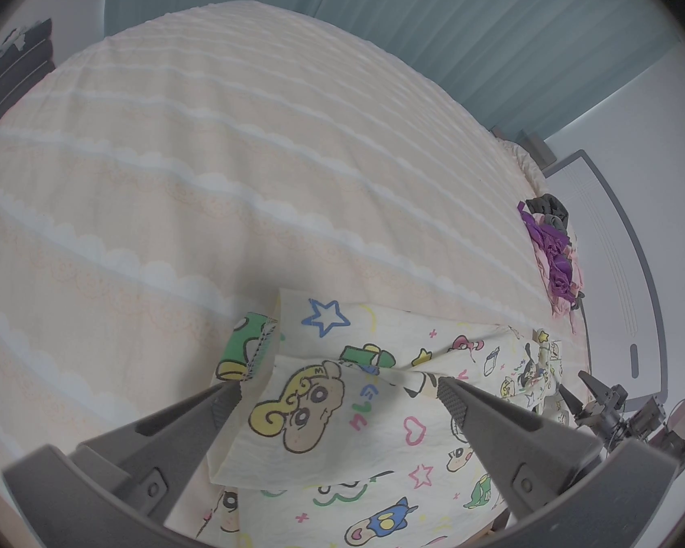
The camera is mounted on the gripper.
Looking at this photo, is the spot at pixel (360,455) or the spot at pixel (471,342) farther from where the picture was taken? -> the spot at pixel (471,342)
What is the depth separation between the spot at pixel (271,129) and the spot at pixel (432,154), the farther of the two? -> approx. 0.142 m
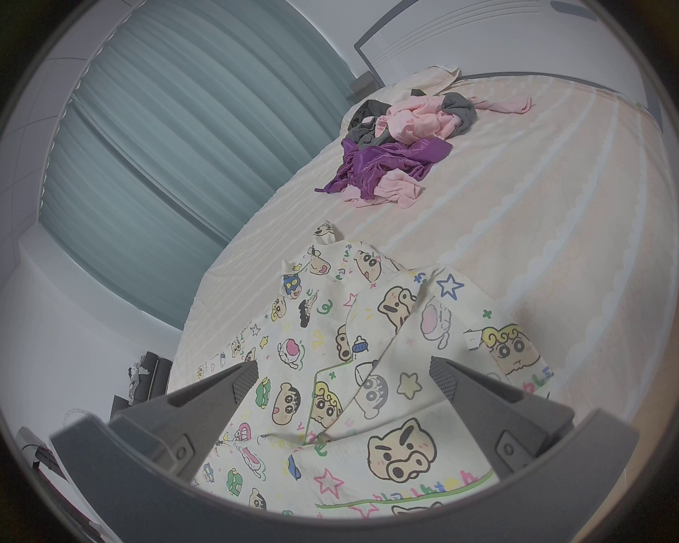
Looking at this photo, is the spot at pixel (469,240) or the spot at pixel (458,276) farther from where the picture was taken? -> the spot at pixel (469,240)
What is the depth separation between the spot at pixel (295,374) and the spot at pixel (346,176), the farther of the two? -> approx. 0.183 m
